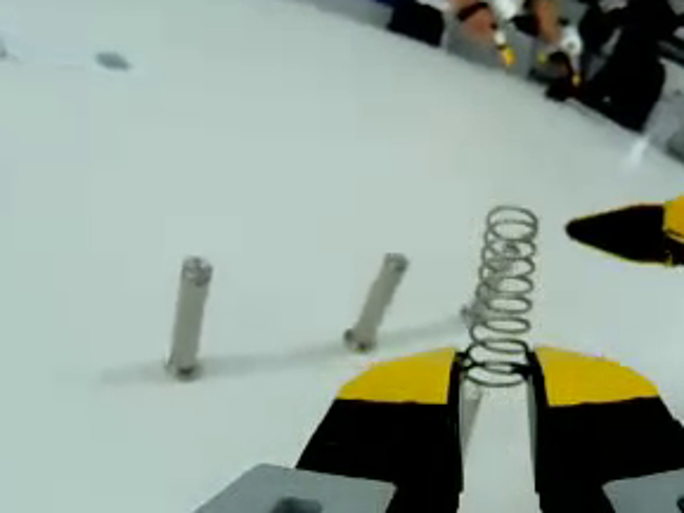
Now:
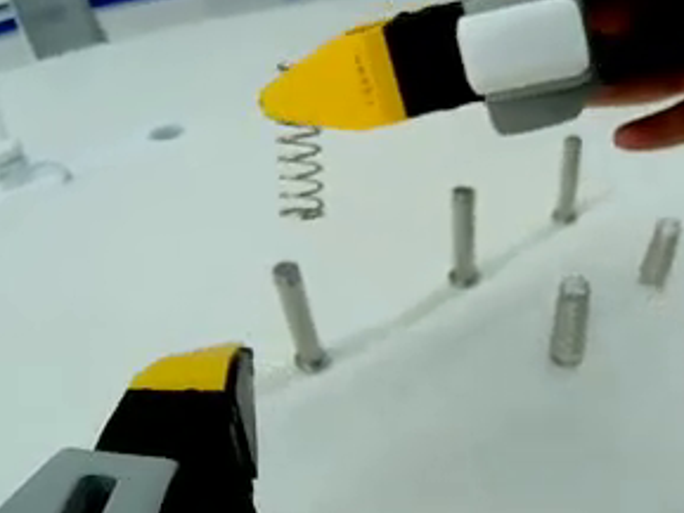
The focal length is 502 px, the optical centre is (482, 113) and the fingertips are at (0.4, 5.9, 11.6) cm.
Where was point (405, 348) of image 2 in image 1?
[280, 387]
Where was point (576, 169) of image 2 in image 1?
[505, 277]
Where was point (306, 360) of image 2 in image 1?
[176, 364]
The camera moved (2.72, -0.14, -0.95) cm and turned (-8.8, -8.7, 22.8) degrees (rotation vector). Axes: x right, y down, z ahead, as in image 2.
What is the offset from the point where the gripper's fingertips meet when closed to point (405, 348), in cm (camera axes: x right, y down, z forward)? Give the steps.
In image 1: (280, 387)
Lens distortion: significant, but it mostly cancels in the depth
With the camera's turn undone = (280, 387) rotated by (8.8, 8.7, -22.8) degrees = (467, 325)
Parallax in x = 467 - 405 = 62 px
Pixels from centre = 467 - 482 = -15 px
Depth = (focal length * move right - pixels from centre * move ahead) / parallax = (502 * 2.72 - (-15) * (-0.95)) / 62 = (1365.44 - 14.25) / 62 = 1351.19 / 62 = 21.8 cm
Right of the camera: about -3.7 cm
Down from the camera: about 11.1 cm
Offset = (right, down, depth) - fingertips = (-3.7, 11.1, 21.8) - (0.4, 5.9, 11.6) = (-4.1, 5.2, 10.2) cm
Between the fingers? no
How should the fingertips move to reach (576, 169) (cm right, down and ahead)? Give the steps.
In image 1: (505, 277)
Lens distortion: small
With the camera's turn undone = (505, 277) rotated by (8.8, 8.7, -22.8) degrees = (625, 164)
Parallax in x = 625 - 576 = 49 px
Pixels from centre = 625 - 482 = 143 px
Depth = (focal length * move right - pixels from centre * move ahead) / parallax = (502 * 2.72 - 143 * (-0.95)) / 49 = (1365.44 - (-135.85)) / 49 = 1501.29 / 49 = 30.6 cm
Right of the camera = (x - centre x) * depth / focal length = (576 - 482) * 30.6 / 502 = 5.7 cm
Down from the camera = (y - centre y) * depth / focal length = (169 - 113) * 30.6 / 502 = 3.4 cm
Offset = (right, down, depth) - fingertips = (5.7, 3.4, 30.6) - (0.4, 5.9, 11.6) = (5.3, -2.5, 19.0) cm
Between the fingers? no
